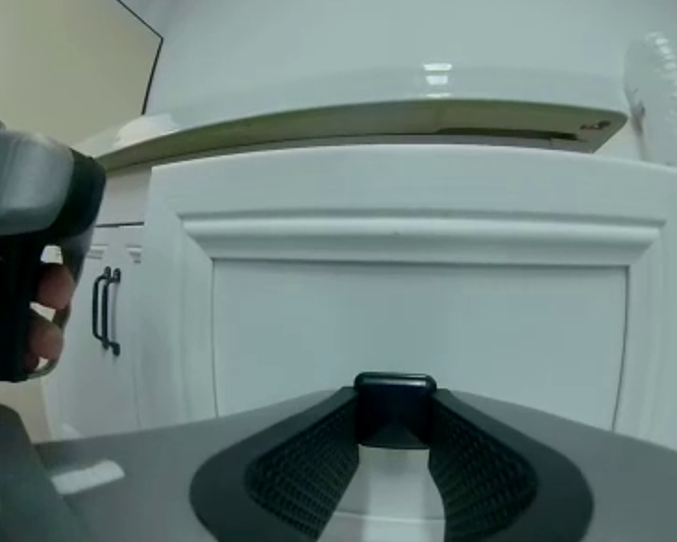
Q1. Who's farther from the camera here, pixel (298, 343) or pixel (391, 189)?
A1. pixel (298, 343)

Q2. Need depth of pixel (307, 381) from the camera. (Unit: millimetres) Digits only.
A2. 135

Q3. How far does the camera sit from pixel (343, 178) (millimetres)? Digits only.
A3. 121

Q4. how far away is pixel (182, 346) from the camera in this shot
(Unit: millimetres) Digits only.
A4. 147

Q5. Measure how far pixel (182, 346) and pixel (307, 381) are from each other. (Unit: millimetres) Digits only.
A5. 72

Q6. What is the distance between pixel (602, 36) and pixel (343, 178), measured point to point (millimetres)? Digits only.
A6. 1263

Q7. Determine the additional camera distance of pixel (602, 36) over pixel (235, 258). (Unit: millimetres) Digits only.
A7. 371

